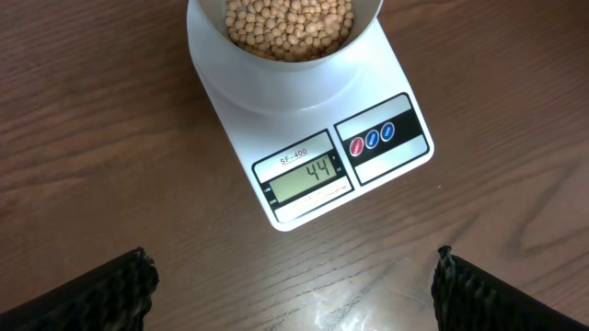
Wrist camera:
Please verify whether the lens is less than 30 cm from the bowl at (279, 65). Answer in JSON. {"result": true}
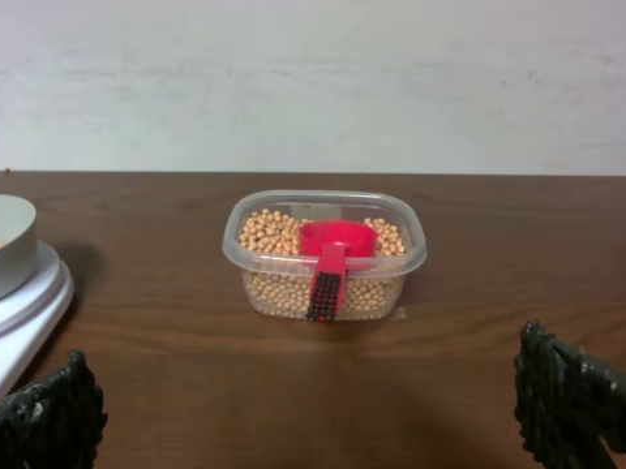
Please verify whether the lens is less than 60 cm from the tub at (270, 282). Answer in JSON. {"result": true}
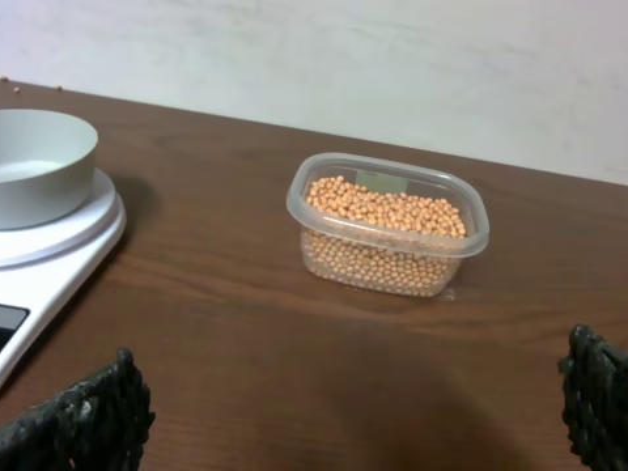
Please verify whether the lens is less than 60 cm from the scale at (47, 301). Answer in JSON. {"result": true}
